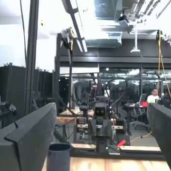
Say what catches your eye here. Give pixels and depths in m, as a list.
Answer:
- black mug (59,157): 0.556 m

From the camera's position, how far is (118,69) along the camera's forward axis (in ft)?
14.833

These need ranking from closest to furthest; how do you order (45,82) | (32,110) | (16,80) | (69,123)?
(32,110)
(69,123)
(45,82)
(16,80)

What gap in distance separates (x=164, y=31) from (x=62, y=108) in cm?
370.0

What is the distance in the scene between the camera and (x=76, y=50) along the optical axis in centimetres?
472.6

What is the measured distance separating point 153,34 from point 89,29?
1871 mm

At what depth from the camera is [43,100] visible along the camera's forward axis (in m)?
2.289

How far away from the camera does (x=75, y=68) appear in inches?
184.10

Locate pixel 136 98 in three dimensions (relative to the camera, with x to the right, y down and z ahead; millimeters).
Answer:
(1426, 366, 4330)

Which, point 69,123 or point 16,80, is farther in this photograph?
point 16,80

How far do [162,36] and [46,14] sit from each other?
126.85 inches

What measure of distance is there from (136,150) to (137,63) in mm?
4050

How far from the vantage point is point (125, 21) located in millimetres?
3766

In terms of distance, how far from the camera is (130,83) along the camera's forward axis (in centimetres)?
440.0

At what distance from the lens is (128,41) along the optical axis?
14.926 ft

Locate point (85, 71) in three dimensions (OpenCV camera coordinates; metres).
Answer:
(-0.003, -0.431, 4.633)

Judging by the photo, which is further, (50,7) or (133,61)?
(133,61)

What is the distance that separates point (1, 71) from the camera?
3390 millimetres
